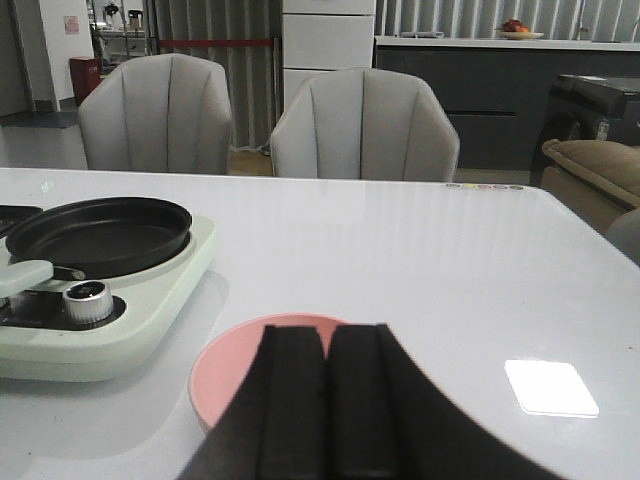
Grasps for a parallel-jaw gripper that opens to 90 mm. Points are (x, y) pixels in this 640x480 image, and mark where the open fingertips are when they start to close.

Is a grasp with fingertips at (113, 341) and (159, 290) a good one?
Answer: No

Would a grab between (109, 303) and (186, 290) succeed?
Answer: No

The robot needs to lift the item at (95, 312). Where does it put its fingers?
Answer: [[48, 317], [127, 300]]

